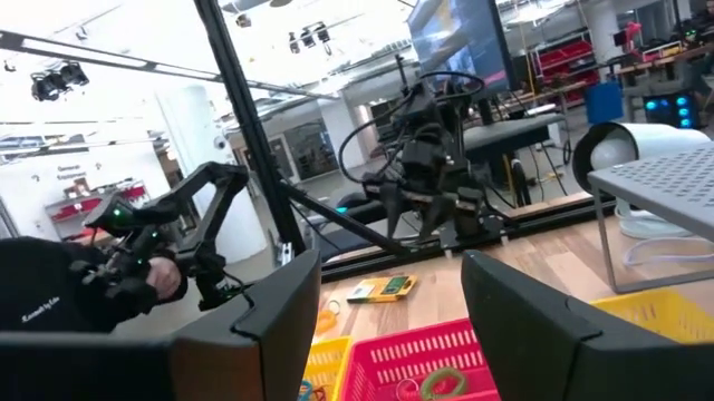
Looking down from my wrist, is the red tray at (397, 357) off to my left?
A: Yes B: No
B
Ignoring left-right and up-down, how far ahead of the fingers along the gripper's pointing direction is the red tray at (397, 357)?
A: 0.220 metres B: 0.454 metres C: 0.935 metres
A
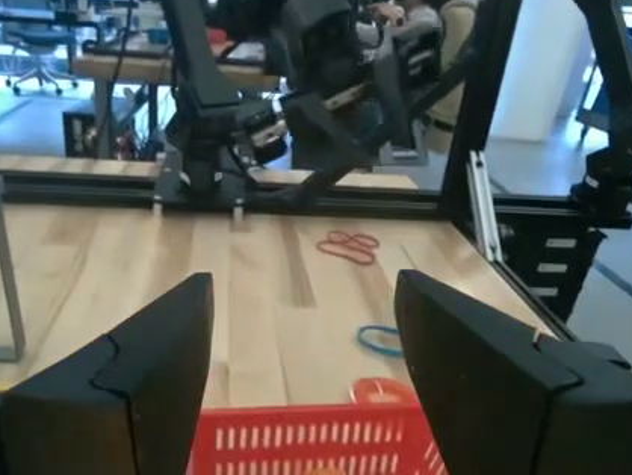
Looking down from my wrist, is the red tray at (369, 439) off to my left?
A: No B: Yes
A
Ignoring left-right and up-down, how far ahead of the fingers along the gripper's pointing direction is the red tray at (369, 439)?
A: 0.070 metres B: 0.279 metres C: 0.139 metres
C
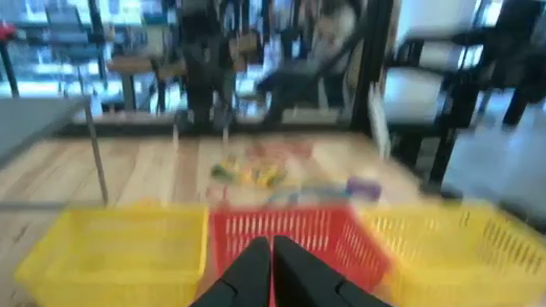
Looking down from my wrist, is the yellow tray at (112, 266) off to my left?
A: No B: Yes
B
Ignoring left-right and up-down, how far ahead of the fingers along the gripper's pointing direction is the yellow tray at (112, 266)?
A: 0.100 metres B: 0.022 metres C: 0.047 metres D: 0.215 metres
D
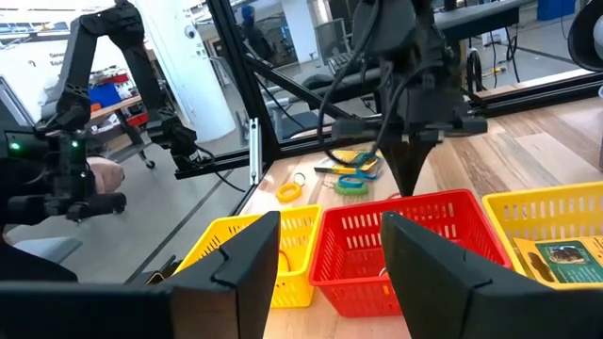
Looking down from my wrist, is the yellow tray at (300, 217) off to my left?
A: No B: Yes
B
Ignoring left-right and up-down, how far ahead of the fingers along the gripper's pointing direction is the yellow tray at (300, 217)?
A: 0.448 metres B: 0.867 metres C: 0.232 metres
C
